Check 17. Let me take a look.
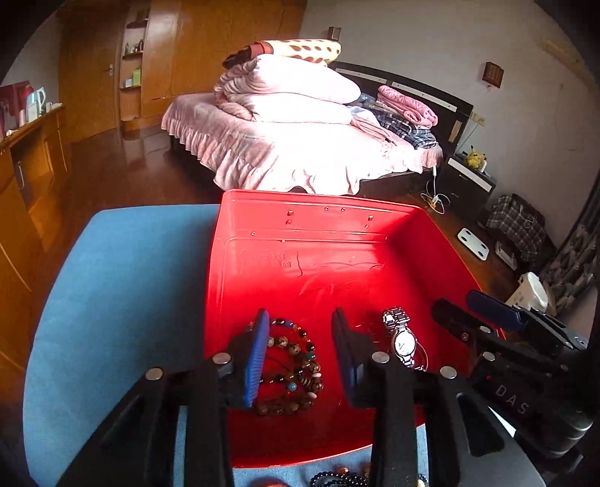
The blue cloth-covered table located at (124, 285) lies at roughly 7.4 inches from the camera.
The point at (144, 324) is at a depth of 6.6 inches.
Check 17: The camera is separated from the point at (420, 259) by 10.7 inches.
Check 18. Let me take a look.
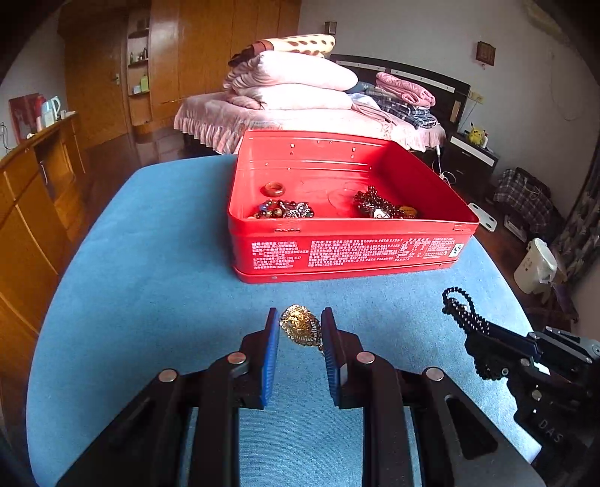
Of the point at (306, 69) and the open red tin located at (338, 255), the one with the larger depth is the point at (306, 69).
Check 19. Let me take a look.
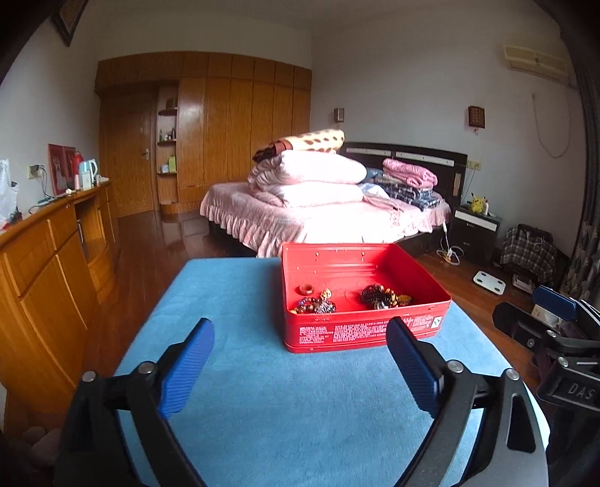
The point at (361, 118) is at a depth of 109.7 inches.
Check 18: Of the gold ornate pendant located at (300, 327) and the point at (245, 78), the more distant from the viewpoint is the point at (245, 78).
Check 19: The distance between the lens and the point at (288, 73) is 120.1 inches.
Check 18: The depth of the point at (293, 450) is 4.1 inches.
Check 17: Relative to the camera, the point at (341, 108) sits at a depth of 41.8 inches.
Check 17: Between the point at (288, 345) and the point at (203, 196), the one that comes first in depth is the point at (288, 345).
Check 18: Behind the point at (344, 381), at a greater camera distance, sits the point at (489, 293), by 5.3 inches.
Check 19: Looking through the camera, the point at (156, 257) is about 69.0 inches away.
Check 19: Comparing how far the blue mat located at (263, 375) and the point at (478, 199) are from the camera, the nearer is the blue mat located at (263, 375).
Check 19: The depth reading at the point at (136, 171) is 110.5 inches.
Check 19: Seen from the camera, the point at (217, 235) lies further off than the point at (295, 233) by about 48.5 inches.
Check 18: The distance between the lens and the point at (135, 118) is 85.6 inches.
